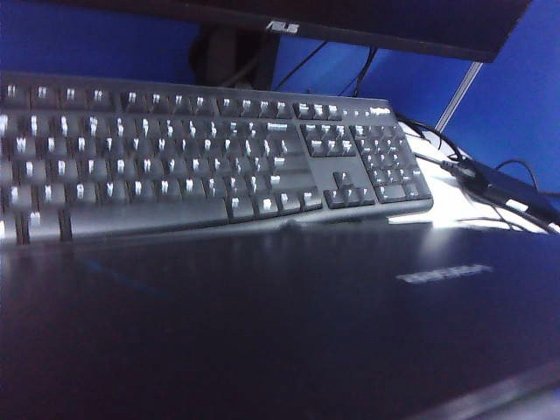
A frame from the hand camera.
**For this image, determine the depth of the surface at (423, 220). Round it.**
43 centimetres

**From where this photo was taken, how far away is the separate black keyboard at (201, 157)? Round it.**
33 centimetres

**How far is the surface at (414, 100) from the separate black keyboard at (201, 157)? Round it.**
51 centimetres

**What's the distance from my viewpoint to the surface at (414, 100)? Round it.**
71 centimetres

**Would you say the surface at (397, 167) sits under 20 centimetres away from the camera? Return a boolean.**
False

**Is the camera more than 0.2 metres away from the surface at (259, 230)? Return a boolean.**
True

